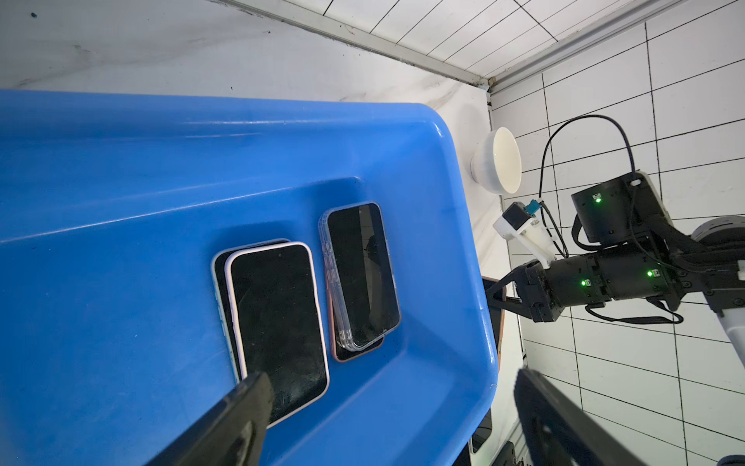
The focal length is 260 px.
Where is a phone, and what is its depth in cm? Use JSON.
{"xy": [270, 275], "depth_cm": 23.3}
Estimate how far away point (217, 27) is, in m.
0.248
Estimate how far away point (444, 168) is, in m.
0.269
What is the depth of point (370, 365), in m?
0.334
